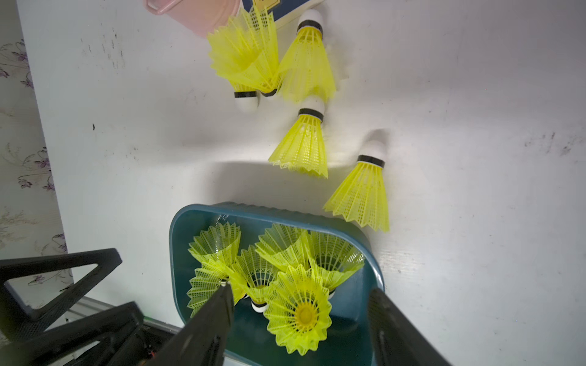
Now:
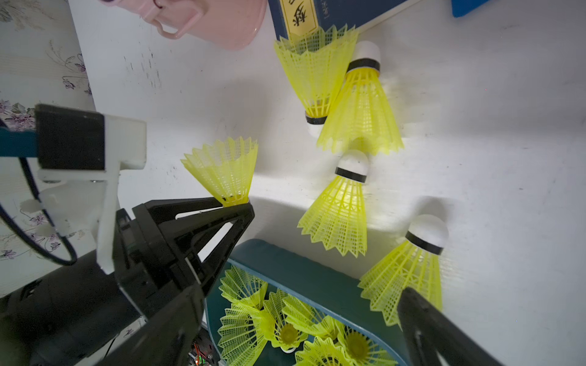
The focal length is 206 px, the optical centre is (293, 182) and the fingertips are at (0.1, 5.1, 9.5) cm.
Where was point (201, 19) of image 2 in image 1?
out of view
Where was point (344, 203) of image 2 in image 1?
[306, 133]
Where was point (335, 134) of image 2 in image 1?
[293, 87]
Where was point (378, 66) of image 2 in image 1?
[320, 28]
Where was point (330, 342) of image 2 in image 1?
[302, 269]
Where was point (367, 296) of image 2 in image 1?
[339, 212]
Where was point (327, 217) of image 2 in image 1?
[293, 146]
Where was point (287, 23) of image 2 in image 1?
[253, 0]
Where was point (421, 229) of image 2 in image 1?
[367, 149]
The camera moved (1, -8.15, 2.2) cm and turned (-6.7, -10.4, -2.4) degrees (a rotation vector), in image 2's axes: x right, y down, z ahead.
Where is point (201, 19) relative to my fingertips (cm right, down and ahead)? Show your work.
Same point in image 1: out of view, so can't triangulate
Estimated depth ≈ 16.7 cm
Right of the camera ≈ -7.5 cm
Down from the camera ≈ -12.4 cm
Offset = (right, down, depth) - fingertips = (-7.5, -12.4, 16.7) - (0.1, 5.1, 9.5) = (-7.6, -17.5, 7.2) cm
Between the fingers? no
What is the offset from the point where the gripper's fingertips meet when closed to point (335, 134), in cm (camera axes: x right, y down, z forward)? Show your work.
Same point in image 1: (293, 87)
Lens distortion: small
Without the rotation = (293, 87) rotated by (6.7, 10.4, 2.4) degrees = (337, 55)
Parallax in y = 55 - 134 = -79 px
Pixels from centre = 55 - 182 = -127 px
Depth = (focal length · move down - pixels from centre · move ahead) / parallax = (206 · (-8.15) - (-127) · 2.2) / (-79) = (-1678.9 - (-279.4)) / (-79) = -1399.5 / (-79) = 17.7 cm
Right of the camera ≈ 3.6 cm
Down from the camera ≈ -3.8 cm
Offset = (right, down, depth) - fingertips = (3.6, -3.8, 17.7) - (0.1, 5.1, 9.5) = (3.5, -8.9, 8.2) cm
Between the fingers? no
